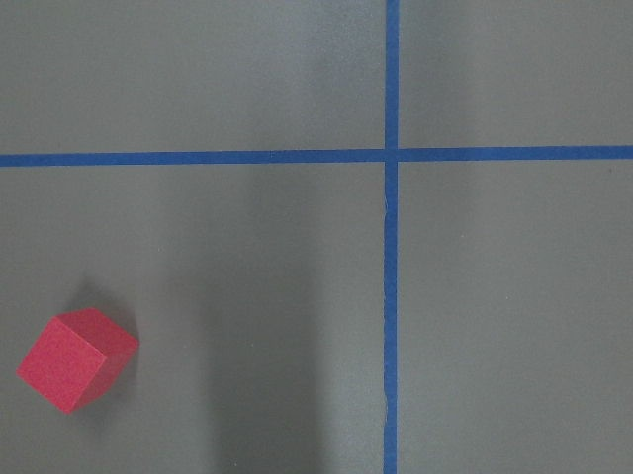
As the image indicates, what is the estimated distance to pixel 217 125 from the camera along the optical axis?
1.184 feet

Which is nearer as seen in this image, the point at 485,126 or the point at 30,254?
the point at 485,126

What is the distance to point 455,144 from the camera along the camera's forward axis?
34.6cm

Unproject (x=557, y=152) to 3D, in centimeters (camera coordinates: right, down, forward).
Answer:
(17.9, -6.2, 33.9)

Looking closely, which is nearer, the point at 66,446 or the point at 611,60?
the point at 611,60

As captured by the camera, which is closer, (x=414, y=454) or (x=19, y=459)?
(x=414, y=454)

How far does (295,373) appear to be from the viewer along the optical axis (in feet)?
1.165

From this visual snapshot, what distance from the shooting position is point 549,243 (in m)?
0.341

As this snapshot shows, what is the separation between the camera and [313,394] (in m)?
0.354

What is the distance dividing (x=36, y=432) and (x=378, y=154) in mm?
357

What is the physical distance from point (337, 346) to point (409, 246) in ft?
0.312

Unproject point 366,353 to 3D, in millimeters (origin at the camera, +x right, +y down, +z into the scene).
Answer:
(38, 91, 351)

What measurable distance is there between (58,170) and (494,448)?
406 millimetres

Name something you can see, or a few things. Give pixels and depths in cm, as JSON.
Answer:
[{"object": "red block", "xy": [73, 356], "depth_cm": 31.8}]

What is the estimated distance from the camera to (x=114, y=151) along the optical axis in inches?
14.48

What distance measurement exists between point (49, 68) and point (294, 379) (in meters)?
0.321

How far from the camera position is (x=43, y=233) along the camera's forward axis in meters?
0.372

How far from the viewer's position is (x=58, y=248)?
0.371 meters
